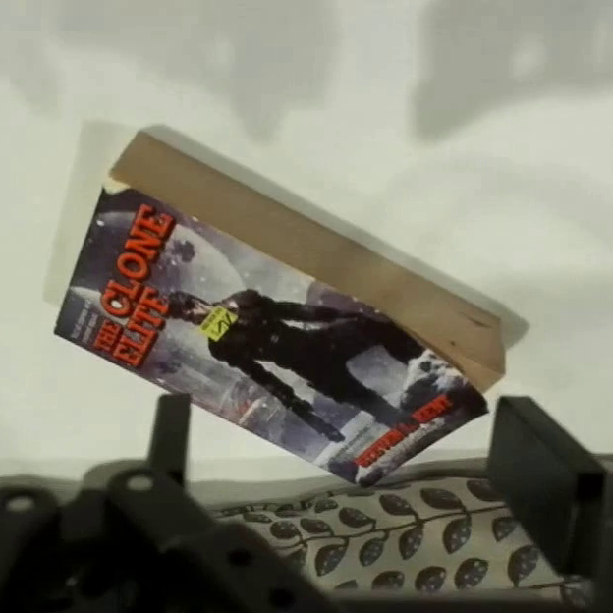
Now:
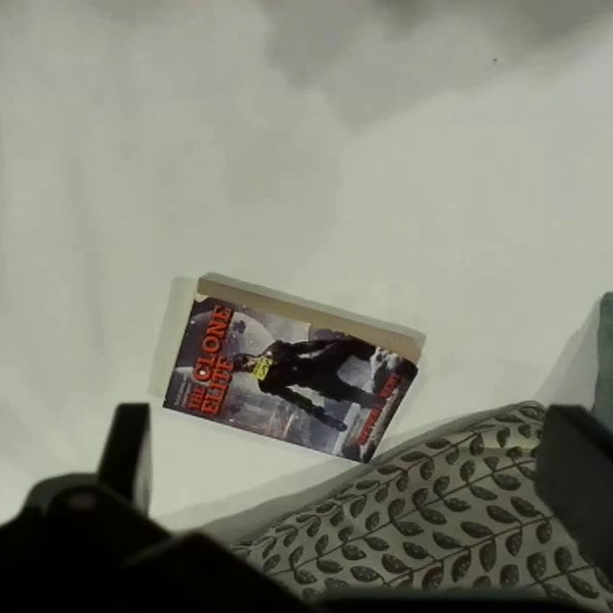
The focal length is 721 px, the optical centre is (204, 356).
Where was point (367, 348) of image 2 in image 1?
[409, 344]
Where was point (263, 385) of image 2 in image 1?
[216, 348]
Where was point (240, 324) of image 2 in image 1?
[185, 247]
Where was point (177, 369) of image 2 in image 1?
[74, 288]
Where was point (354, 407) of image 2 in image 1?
[362, 416]
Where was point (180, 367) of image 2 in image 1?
[79, 287]
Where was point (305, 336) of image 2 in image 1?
[300, 295]
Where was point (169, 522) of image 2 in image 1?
[71, 472]
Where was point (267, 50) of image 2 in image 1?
out of view
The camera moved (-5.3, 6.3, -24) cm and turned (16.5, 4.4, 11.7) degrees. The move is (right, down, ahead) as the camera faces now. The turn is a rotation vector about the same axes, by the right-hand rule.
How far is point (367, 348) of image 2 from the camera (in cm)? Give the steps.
In image 1: (409, 344)
Lens distortion: small
Without the rotation = (409, 344) rotated by (-16.5, -4.4, -11.7) degrees = (370, 516)
Shift in y = 516 - 348 = 168 px
Pixels from centre = 516 - 356 = 160 px
Depth = (focal length * move down - pixels from centre * move ahead) / shift = (721 * 6.3 - 160 * (-24)) / 168 = (4542.3 - (-3840)) / 168 = 8382.3 / 168 = 49.9 cm
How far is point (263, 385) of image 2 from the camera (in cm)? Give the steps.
In image 1: (216, 348)
Lens distortion: small
Without the rotation = (216, 348) rotated by (-16.5, -4.4, -11.7) degrees = (180, 563)
Shift in y = 563 - 385 = 178 px
Pixels from centre = 563 - 356 = 207 px
Depth = (focal length * move down - pixels from centre * move ahead) / shift = (721 * 6.3 - 207 * (-24)) / 178 = (4542.3 - (-4968)) / 178 = 9510.3 / 178 = 53.4 cm
